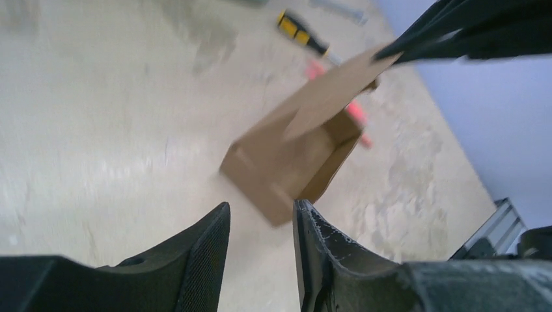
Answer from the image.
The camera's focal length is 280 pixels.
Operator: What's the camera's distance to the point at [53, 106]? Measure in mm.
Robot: 249 mm or so.
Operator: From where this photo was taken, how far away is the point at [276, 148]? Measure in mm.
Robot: Roughly 356 mm from the viewpoint.
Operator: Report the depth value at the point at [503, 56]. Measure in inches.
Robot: Somewhere near 7.4 in.
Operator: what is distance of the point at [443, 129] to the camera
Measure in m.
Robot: Roughly 0.631 m.
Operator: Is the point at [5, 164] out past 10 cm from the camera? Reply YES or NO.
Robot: YES.
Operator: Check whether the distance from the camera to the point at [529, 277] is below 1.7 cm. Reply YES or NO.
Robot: NO.
